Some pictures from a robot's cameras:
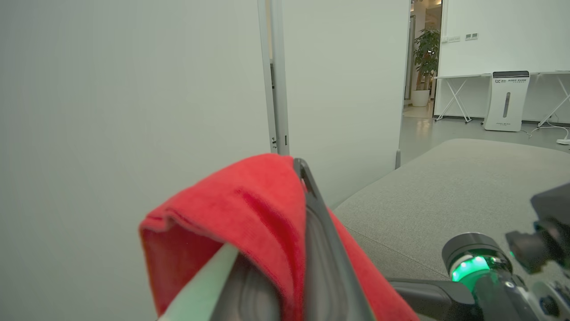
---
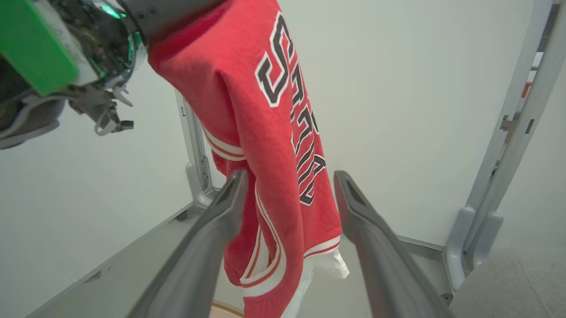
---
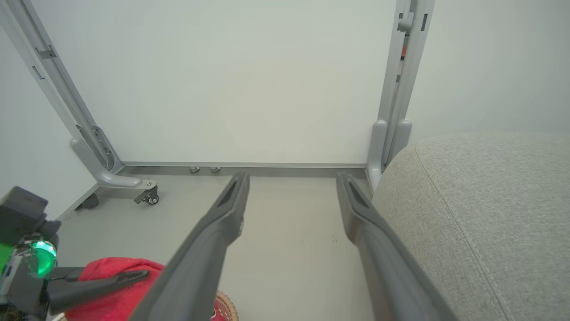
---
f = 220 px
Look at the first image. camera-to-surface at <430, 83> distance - 3.975 m
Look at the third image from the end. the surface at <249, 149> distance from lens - 0.657 m
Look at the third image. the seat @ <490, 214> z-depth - 0.211 m
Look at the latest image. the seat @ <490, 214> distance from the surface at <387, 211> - 0.136 m
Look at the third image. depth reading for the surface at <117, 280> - 0.201 m
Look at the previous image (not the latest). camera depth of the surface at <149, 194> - 0.688 m
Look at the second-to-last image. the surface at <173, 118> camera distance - 0.713 m
